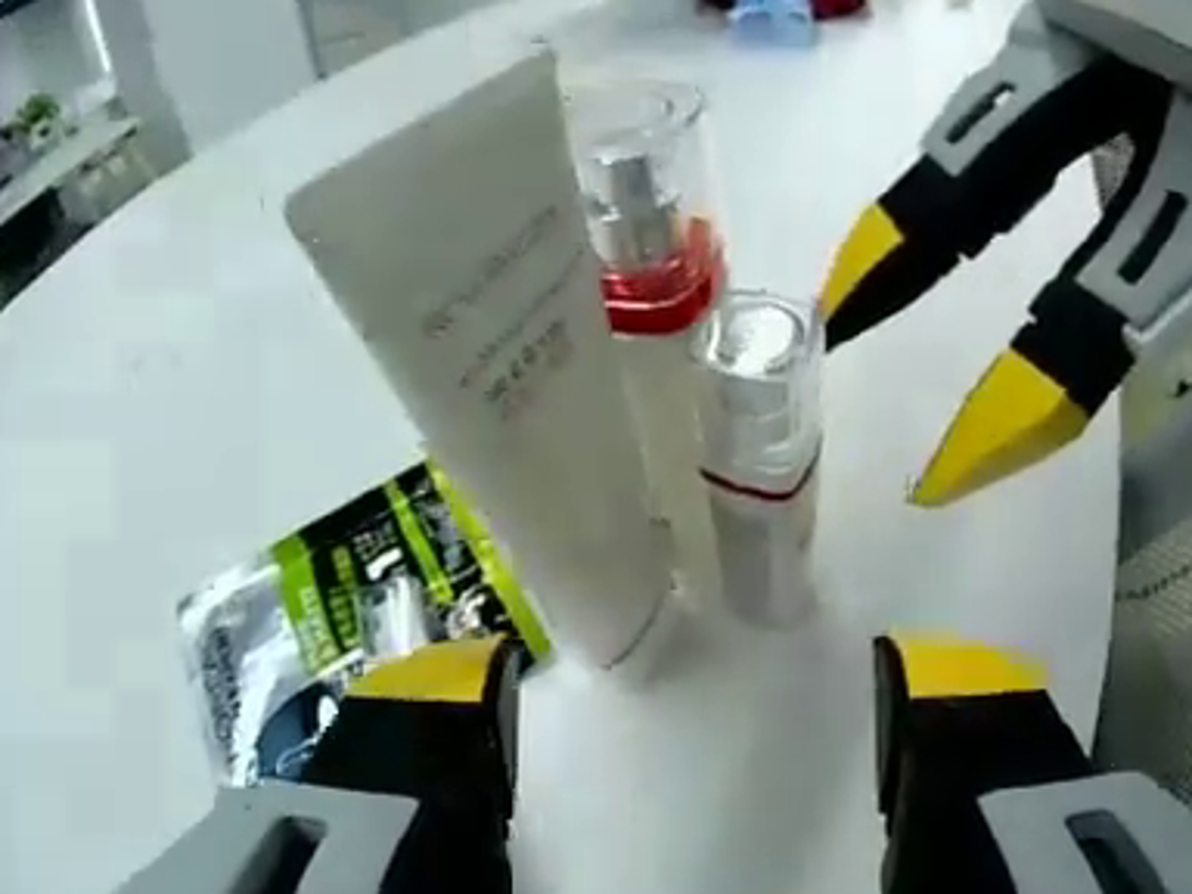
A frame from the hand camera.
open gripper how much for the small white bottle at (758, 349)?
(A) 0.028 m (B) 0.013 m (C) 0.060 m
(A)
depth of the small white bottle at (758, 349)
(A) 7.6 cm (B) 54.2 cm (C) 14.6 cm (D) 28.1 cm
(C)
